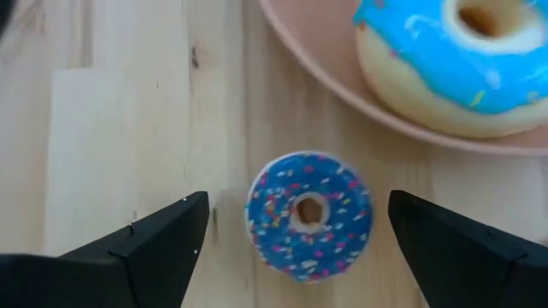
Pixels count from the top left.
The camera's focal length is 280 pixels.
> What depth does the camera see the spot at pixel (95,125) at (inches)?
The camera is 5.0 inches from the spot at pixel (95,125).
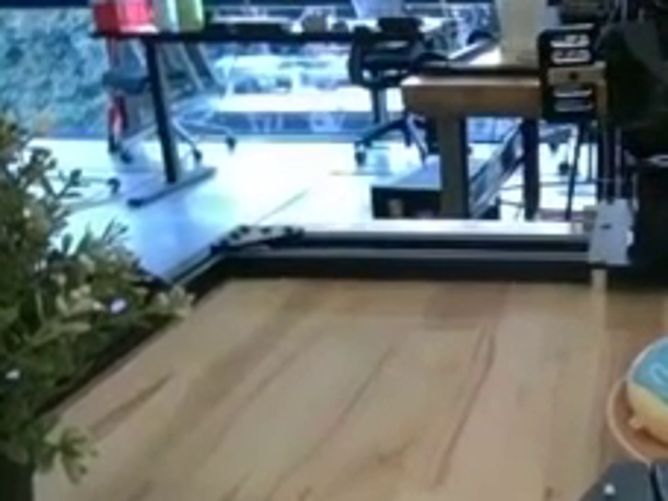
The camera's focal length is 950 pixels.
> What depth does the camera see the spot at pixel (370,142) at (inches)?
The camera is 145.5 inches from the spot at pixel (370,142).
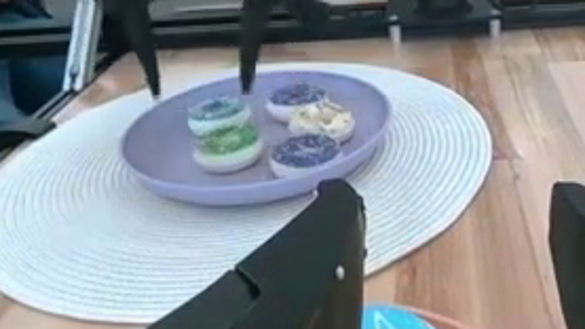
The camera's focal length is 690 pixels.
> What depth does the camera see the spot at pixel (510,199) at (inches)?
The camera is 16.6 inches from the spot at pixel (510,199).
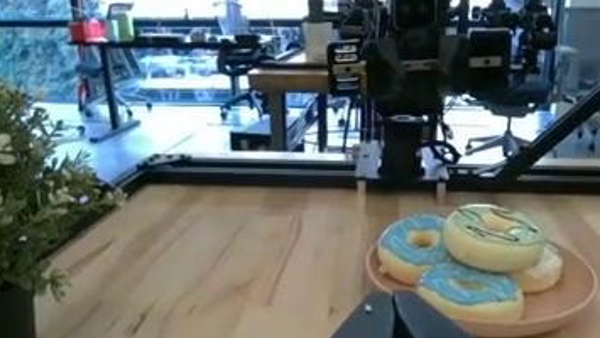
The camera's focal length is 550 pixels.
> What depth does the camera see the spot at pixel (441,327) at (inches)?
The camera is 3.3 inches from the spot at pixel (441,327).
